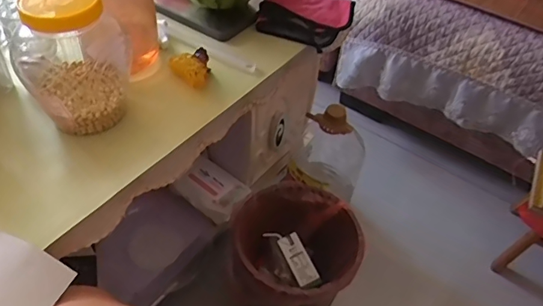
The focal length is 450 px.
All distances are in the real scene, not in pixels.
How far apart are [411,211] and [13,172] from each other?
40.03 inches

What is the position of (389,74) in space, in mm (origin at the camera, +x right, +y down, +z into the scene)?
(302, -204, 1195)

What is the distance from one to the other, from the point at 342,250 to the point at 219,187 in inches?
11.00

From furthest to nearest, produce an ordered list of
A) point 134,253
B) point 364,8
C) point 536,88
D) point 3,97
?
point 364,8 → point 536,88 → point 134,253 → point 3,97

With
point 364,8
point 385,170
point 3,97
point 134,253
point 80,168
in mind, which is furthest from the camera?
point 385,170

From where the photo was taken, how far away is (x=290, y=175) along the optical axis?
41.19 inches

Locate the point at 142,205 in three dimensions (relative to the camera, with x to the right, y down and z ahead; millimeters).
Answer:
(-266, 109, 917)

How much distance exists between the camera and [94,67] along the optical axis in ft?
2.089

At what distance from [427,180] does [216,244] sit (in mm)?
660

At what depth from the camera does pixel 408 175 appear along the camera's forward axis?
51.01 inches

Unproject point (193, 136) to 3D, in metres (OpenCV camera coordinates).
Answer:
(-0.118, -0.024, 0.671)

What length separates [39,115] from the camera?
2.124ft

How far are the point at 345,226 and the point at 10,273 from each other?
0.570m

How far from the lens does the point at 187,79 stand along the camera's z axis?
697mm

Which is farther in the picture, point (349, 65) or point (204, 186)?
point (349, 65)

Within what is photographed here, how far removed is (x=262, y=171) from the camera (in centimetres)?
105.5

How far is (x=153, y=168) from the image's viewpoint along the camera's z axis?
2.053 feet

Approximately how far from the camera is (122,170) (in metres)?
0.605

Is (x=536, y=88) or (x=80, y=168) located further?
(x=536, y=88)

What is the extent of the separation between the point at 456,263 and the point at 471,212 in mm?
187

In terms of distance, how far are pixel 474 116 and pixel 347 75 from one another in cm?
32.5

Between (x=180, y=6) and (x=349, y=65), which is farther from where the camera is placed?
(x=349, y=65)

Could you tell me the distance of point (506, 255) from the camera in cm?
109.7
